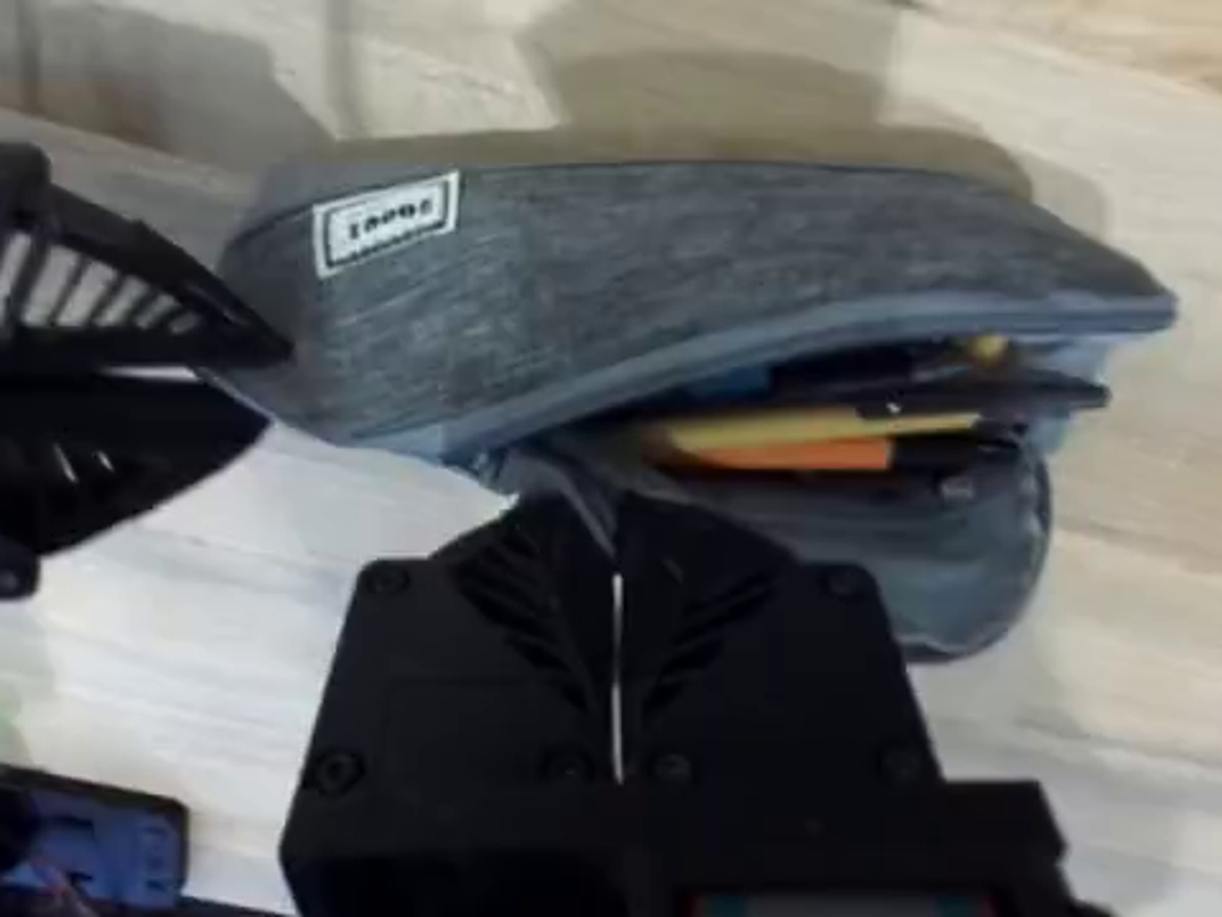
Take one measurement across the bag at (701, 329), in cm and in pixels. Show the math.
Actual span ~ 22.1 cm
Edge pixels: (276, 173), (1043, 456)
Span in pixels = sqrt((1043 - 276)**2 + (456 - 173)**2) = 818 px
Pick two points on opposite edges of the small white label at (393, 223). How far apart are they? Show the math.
Actual span ~ 3.6 cm
Edge pixels: (317, 242), (456, 209)
Span in pixels = sqrt((456 - 317)**2 + (242 - 209)**2) = 143 px
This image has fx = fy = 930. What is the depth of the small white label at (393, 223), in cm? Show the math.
Distance from the camera = focal length * actual span / span in pixels = 930 * 3.6 / 143 = 23.4 cm
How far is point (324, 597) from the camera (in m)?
0.346
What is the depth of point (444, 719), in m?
0.142
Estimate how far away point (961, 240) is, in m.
0.212
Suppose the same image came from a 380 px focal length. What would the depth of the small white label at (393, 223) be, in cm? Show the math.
Distance from the camera = focal length * actual span / span in pixels = 380 * 3.6 / 143 = 9.6 cm
